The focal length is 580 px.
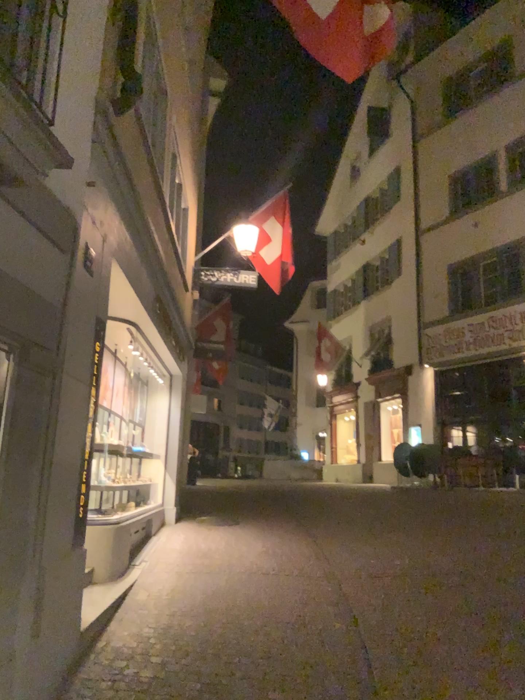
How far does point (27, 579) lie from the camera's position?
277 cm

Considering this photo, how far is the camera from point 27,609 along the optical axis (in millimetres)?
2787

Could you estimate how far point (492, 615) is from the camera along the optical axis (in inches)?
176

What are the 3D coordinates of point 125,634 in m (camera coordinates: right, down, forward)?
(-0.92, 1.97, 3.95)

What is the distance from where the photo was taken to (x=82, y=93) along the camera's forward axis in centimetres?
324

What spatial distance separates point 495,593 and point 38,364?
13.7 feet

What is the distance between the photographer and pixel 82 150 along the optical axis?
3301mm

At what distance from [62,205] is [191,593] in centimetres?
337

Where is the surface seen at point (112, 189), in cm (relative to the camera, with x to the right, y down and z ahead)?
(-107, -110, 417)

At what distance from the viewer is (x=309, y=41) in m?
3.86

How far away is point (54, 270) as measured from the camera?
300 centimetres

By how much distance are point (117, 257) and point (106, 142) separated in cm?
97

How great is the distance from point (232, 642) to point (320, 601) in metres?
1.11

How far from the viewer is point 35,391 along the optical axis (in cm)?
285

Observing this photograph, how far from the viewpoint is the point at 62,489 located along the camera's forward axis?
324 centimetres

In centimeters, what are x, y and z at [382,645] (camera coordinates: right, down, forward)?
(83, 207, 400)
